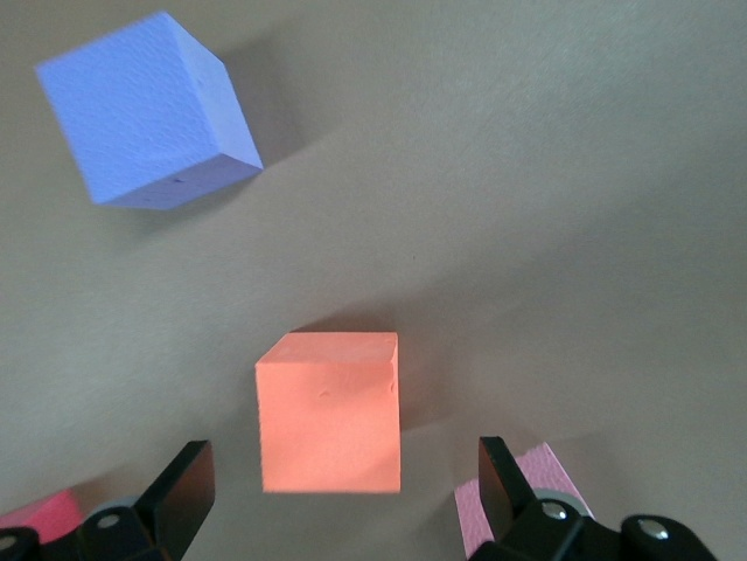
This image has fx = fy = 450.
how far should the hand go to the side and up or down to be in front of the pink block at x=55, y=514 17.6 centimetres left, 8.7 centimetres down
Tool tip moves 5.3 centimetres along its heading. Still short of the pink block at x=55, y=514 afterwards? yes
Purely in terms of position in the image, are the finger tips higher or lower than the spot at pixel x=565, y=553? higher
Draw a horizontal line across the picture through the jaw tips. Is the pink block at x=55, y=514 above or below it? below
